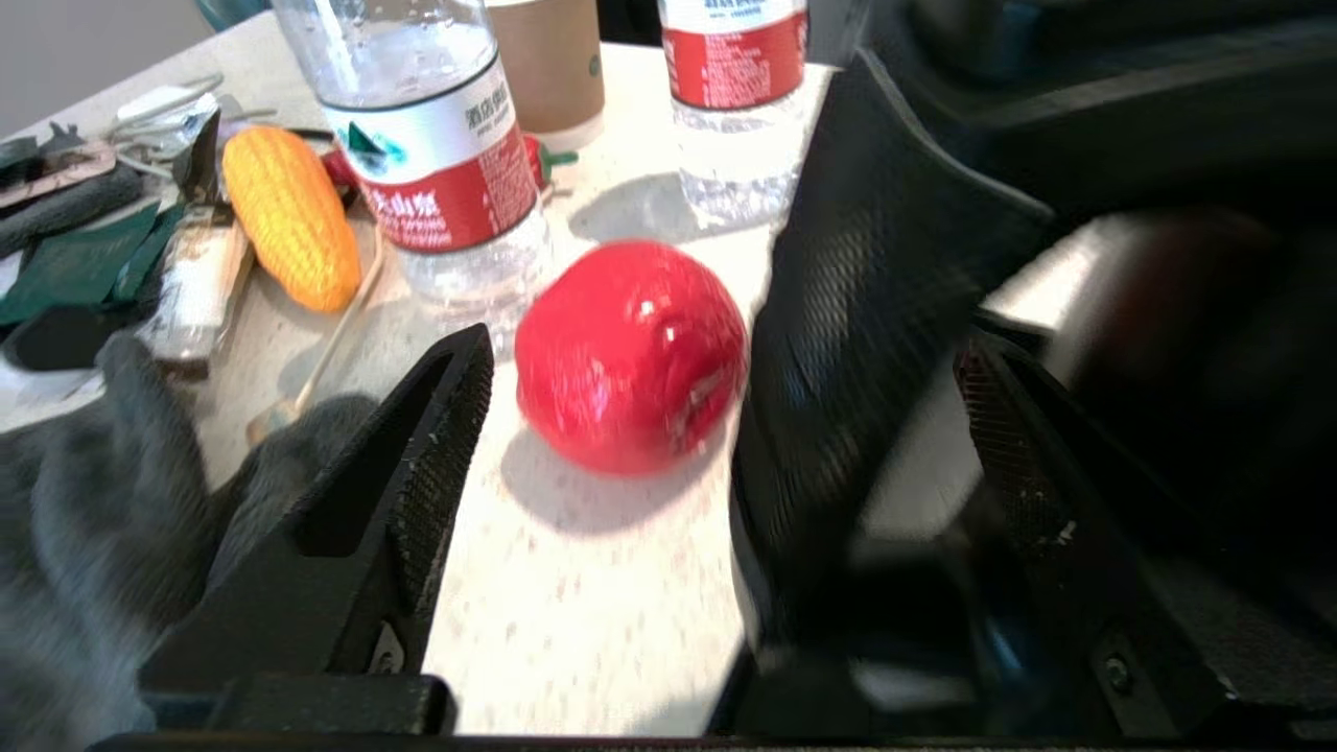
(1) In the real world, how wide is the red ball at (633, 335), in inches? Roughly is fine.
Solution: Roughly 3 inches.
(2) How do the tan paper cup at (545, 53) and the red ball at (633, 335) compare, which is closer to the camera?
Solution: The red ball.
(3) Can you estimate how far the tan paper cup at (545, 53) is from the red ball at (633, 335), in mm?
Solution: Roughly 232 millimetres.
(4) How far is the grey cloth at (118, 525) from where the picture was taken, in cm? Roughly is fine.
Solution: Roughly 21 centimetres.
